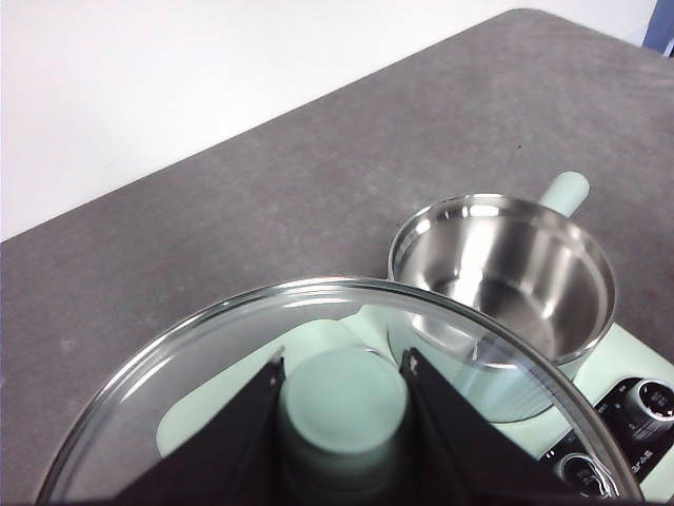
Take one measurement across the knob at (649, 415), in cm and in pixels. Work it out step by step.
Actual size ≈ 4.2 cm
Endpoints: (649, 380), (649, 439)
Apparent size = 439 - 380 = 59 px
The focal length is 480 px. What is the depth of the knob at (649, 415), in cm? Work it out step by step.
Depth = focal length * actual size / apparent size = 480 * 4.2 / 59 = 34.2 cm
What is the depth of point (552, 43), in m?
0.83
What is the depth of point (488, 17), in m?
0.90
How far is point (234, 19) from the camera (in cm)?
60.3
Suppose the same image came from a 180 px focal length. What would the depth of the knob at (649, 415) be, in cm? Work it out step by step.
Depth = focal length * actual size / apparent size = 180 * 4.2 / 59 = 12.8 cm
